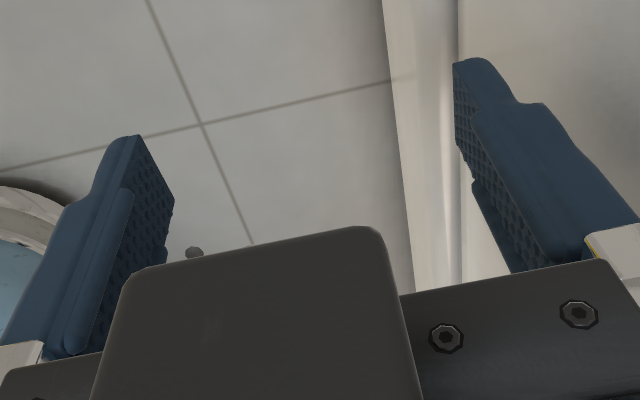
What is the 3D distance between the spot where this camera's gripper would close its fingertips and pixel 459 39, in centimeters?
14.6

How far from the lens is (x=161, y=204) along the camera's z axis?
15.5cm

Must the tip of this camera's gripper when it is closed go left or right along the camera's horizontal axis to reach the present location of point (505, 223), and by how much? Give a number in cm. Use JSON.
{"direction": "right", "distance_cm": 5.1}

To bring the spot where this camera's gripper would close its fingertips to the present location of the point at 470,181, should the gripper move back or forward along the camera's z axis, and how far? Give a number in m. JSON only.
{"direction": "forward", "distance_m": 0.147}

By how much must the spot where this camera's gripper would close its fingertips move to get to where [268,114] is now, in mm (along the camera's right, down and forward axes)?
(-40, -56, 286)

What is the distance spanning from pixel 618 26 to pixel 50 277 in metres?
0.147

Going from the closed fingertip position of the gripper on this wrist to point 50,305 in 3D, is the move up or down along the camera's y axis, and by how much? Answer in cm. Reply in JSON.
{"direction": "down", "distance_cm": 4.2}

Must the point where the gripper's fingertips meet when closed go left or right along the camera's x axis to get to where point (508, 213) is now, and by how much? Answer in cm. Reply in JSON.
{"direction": "right", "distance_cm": 5.0}

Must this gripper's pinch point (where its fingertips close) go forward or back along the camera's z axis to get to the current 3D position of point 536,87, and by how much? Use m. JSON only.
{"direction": "forward", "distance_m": 0.022}

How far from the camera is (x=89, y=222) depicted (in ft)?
0.397

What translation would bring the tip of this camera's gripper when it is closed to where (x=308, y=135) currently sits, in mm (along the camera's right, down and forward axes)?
(-5, -40, 305)

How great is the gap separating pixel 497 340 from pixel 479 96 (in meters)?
0.078

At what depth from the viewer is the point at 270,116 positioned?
44.5 cm

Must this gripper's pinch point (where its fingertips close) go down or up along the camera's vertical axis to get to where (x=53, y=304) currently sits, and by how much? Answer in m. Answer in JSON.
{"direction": "down", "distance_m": 0.042}

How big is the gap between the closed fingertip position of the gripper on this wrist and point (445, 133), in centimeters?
17.2

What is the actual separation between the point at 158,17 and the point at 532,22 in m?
0.295

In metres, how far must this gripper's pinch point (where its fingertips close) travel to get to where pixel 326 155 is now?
0.323

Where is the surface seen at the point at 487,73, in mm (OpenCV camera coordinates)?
(45, -34, 134)

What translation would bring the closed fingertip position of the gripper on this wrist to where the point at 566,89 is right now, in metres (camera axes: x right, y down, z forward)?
(0.083, -0.015, 0.000)

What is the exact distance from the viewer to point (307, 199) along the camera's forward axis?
51.4 cm
